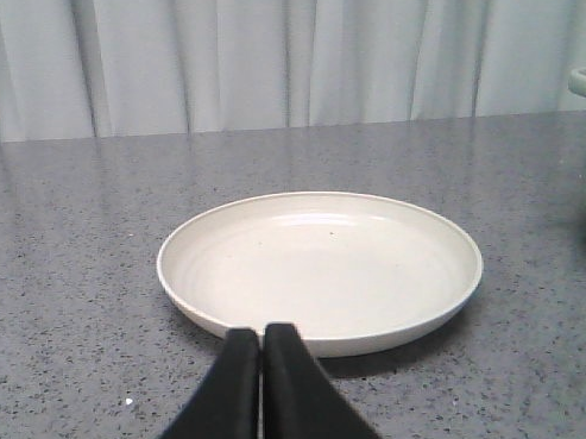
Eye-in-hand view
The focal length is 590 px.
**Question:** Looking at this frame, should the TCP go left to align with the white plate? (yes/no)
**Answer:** no

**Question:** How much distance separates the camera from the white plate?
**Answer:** 39.4 cm

